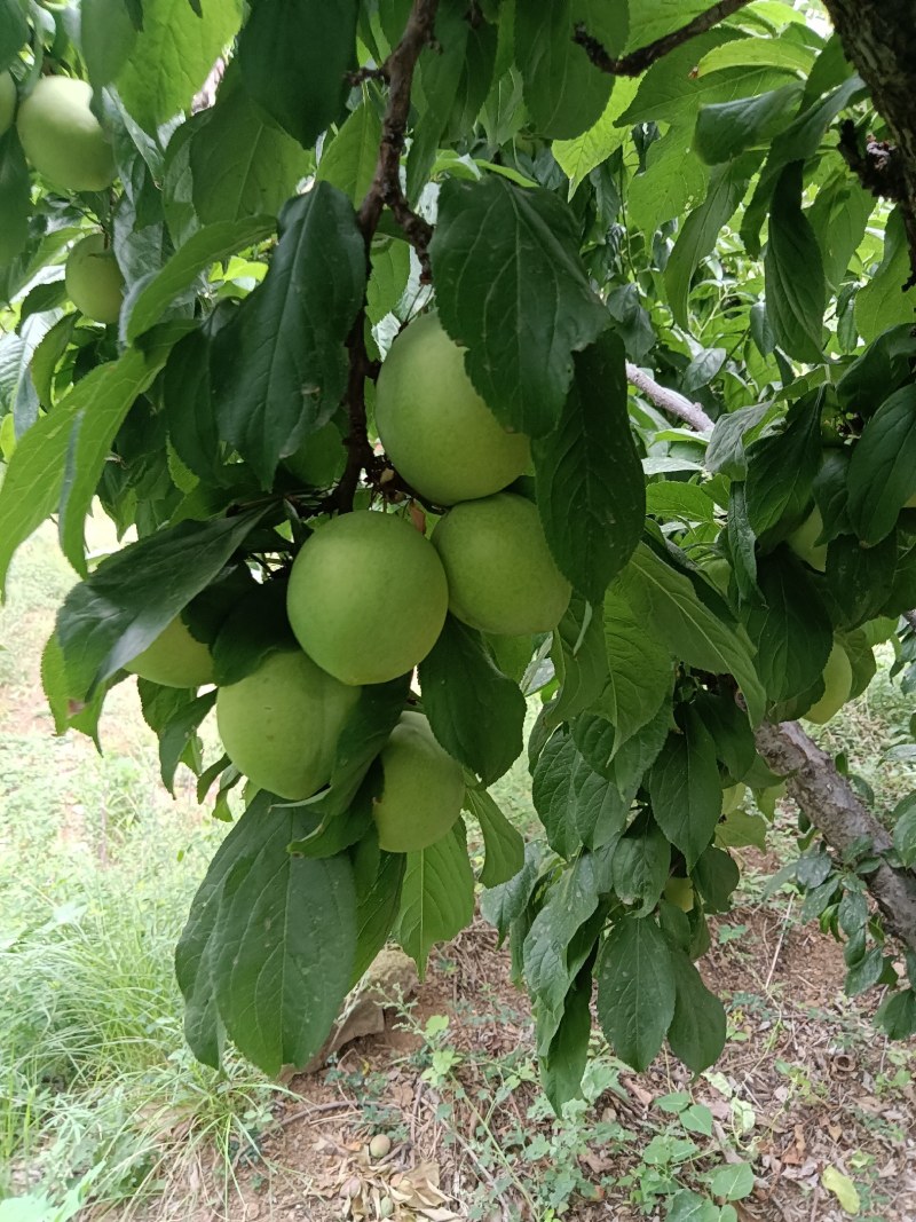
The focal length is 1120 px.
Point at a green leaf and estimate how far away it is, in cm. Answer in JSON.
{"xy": [293, 333], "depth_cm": 31.0}
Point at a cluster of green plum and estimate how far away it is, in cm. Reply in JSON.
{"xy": [391, 598], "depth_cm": 30.9}
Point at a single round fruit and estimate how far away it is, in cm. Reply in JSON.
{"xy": [441, 419], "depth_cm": 31.6}
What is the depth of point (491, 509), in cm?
33.2
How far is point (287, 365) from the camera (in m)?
0.31
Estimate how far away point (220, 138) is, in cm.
41.6
